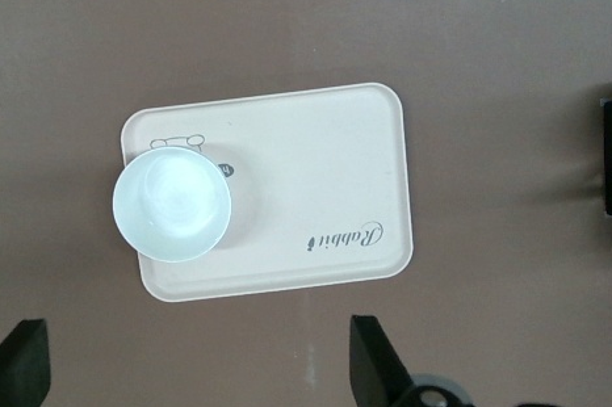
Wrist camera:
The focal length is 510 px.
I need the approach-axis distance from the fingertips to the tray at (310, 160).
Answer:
40.0 centimeters.
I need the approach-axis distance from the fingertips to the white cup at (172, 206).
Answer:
38.8 centimeters.
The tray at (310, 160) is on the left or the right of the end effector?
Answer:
Right.
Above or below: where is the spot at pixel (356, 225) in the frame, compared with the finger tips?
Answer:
Above.
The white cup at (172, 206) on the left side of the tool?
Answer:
Yes.
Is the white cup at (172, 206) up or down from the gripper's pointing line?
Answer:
Down.
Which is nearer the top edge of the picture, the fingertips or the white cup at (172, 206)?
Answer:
The white cup at (172, 206).
